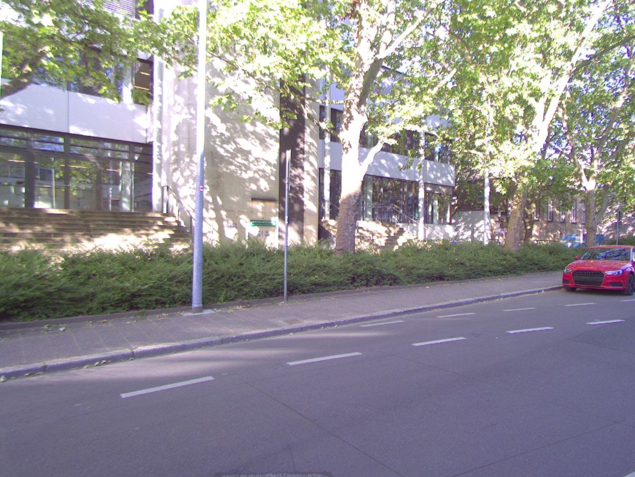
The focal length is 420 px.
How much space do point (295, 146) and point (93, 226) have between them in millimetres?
8760

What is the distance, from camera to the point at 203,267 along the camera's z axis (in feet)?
30.9

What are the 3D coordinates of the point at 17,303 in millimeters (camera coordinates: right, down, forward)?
(-4609, 967, 6808)

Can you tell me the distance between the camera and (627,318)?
308 inches

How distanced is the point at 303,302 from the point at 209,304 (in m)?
1.96

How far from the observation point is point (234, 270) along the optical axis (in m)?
9.28

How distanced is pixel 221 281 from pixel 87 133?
13.4 metres

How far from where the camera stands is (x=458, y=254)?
14.7 meters

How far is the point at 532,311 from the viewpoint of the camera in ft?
28.5

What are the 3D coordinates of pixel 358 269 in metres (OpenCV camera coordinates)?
(1.07, 0.77, 10.85)

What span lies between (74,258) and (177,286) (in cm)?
200

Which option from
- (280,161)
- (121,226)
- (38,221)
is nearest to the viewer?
(38,221)

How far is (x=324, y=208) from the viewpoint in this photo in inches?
837

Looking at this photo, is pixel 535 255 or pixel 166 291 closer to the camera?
pixel 166 291

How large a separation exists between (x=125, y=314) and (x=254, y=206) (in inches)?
423

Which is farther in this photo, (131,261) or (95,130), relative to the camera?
(95,130)

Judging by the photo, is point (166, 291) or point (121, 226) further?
point (121, 226)

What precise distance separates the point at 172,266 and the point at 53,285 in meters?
2.23

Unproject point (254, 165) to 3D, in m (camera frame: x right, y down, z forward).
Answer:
(-2.65, -2.98, 17.99)

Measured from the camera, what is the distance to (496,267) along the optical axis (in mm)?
14722

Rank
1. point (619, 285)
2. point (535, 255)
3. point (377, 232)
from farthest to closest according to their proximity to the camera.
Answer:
point (377, 232)
point (535, 255)
point (619, 285)

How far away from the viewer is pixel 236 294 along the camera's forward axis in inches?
352

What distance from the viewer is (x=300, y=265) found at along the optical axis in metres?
10.4
